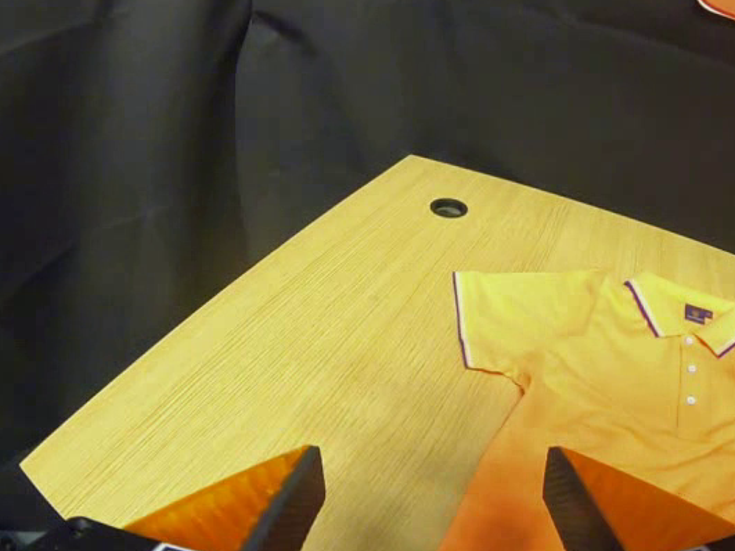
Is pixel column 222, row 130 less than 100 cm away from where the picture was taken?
Yes
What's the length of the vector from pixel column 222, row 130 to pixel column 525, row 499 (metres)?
0.646 m
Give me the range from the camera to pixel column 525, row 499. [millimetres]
246 mm
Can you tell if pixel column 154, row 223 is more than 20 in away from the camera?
Yes
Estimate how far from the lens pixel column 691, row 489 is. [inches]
8.7 in
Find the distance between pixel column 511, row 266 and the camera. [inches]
17.3 in
